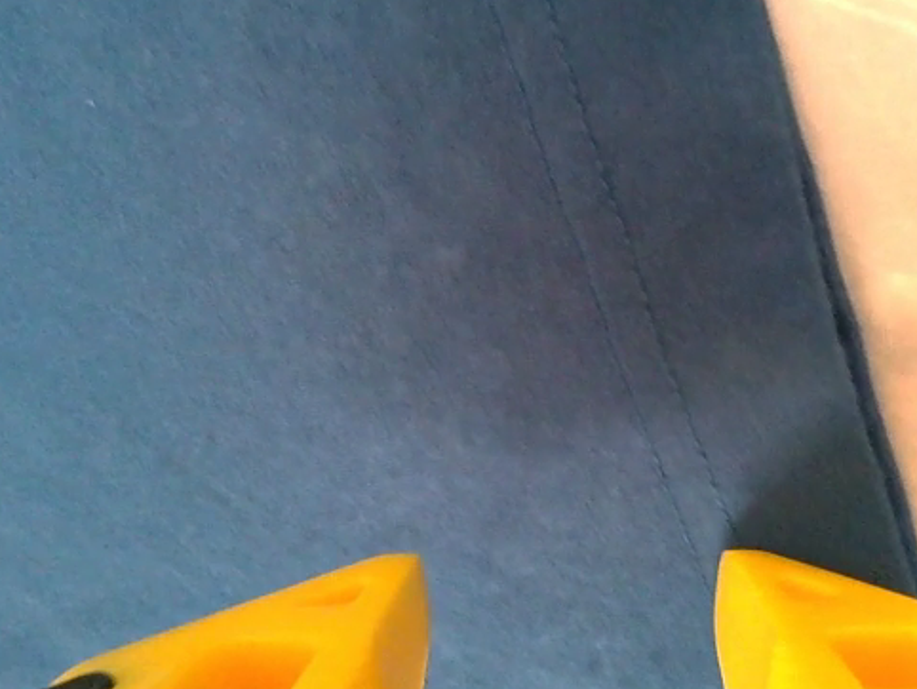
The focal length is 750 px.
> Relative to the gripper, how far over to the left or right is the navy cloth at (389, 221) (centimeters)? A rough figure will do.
2 centimeters to the left
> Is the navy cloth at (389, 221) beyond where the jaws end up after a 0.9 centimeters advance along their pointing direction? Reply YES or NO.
YES
